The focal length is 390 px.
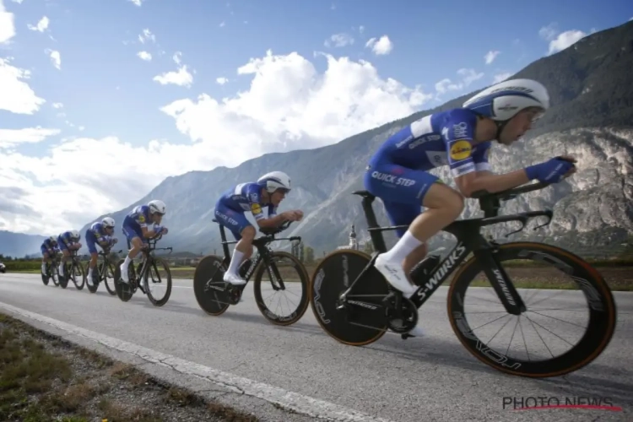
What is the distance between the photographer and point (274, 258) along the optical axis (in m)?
5.37

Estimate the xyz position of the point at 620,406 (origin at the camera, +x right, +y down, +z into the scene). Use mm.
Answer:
(1586, 1019, 2012)

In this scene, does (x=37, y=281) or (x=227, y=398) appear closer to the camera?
(x=227, y=398)

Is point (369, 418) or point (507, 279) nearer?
point (369, 418)

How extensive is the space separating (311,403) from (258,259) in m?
3.47

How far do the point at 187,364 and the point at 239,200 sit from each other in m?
2.99

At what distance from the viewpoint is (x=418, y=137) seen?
312cm

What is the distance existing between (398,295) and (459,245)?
63 cm

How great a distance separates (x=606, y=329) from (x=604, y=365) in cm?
65

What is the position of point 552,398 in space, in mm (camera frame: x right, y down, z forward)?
(1318, 1049, 2156)

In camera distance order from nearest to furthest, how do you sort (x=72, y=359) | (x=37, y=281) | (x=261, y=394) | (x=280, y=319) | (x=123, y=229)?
(x=261, y=394)
(x=72, y=359)
(x=280, y=319)
(x=123, y=229)
(x=37, y=281)

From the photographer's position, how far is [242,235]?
18.2ft

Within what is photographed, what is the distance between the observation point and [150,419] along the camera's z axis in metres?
2.01

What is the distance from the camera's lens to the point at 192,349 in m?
3.63

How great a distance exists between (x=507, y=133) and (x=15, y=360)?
4.36m

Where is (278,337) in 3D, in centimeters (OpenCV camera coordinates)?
(-41, 134, 411)

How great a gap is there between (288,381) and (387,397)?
2.34ft

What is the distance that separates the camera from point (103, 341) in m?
3.96

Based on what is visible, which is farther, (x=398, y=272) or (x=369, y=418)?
(x=398, y=272)

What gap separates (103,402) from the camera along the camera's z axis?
7.41ft

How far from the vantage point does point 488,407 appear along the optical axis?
2076 mm

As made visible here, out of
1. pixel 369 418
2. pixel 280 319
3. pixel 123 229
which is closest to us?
pixel 369 418

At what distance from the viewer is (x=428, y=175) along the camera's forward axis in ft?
9.82
